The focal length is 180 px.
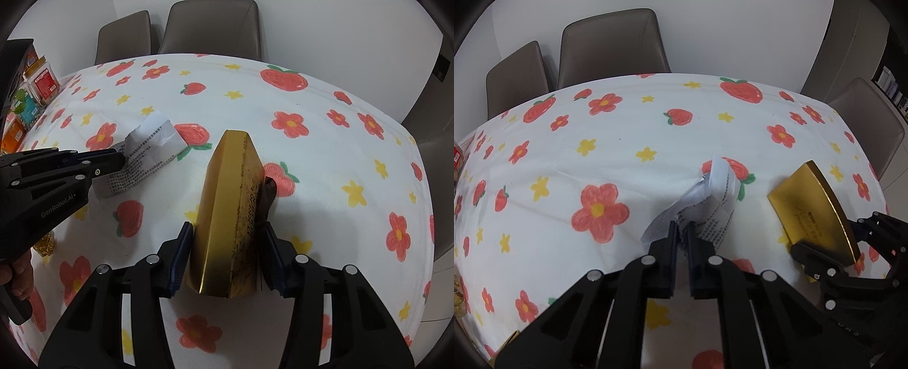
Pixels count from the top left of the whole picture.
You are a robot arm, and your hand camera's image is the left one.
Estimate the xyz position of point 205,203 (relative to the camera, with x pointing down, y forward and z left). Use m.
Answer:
(0.012, 0.103, 0.013)

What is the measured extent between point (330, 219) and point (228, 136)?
0.11 m

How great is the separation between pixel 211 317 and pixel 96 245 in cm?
11.7

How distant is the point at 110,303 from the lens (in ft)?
0.15

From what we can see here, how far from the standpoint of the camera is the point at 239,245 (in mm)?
85

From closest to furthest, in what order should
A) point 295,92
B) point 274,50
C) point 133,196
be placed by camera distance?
1. point 133,196
2. point 295,92
3. point 274,50

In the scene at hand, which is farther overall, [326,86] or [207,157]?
[326,86]

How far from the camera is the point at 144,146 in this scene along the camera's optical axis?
14.5 cm

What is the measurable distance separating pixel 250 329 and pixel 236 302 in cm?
2.5

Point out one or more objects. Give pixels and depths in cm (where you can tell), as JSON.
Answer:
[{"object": "long gold box", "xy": [227, 185], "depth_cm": 9.3}, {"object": "gold crinkled wrapper", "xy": [44, 246]}]

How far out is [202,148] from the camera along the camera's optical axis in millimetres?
164

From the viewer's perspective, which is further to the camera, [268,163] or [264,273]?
[268,163]

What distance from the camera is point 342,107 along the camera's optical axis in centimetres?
20.2

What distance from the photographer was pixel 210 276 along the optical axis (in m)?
0.07

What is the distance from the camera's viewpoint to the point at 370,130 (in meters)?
0.18

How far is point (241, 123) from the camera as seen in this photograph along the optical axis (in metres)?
0.18

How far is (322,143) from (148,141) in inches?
6.96

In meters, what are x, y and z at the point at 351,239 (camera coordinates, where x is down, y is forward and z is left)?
(0.050, 0.118, -0.108)
